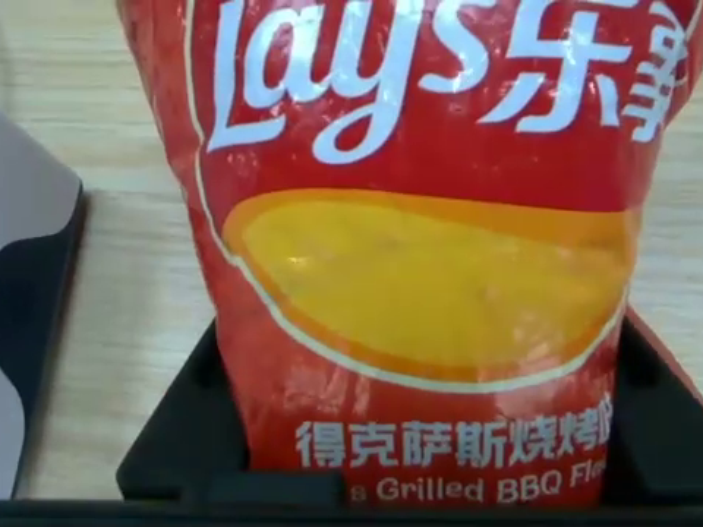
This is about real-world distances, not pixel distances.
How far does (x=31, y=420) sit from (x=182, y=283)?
0.057 metres

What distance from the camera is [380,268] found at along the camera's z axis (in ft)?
0.202

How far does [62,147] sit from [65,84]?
3.0 cm

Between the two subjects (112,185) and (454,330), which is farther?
(112,185)

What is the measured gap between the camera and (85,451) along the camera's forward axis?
5.82 inches

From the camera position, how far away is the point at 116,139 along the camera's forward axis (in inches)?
7.26

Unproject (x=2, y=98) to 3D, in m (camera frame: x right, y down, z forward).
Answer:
(-0.140, -0.066, 0.198)

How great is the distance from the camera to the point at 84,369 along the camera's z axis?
0.155m

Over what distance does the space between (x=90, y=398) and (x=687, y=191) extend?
212 mm

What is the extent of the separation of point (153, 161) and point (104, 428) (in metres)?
0.093

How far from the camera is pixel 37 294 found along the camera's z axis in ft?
0.482

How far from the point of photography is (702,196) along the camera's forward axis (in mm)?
162

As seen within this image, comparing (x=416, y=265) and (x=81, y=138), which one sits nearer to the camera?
(x=416, y=265)

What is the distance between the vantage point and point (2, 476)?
131mm

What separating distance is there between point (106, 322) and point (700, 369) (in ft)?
0.613

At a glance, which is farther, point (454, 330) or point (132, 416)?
point (132, 416)

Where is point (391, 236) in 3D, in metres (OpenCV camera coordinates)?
(0.005, -0.003, 0.061)

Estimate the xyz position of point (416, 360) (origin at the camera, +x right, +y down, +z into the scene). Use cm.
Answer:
(0.9, 1.3, 6.2)

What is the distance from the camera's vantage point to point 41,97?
19.5 cm

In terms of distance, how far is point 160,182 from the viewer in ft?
0.581

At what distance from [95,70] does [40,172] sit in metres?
0.067
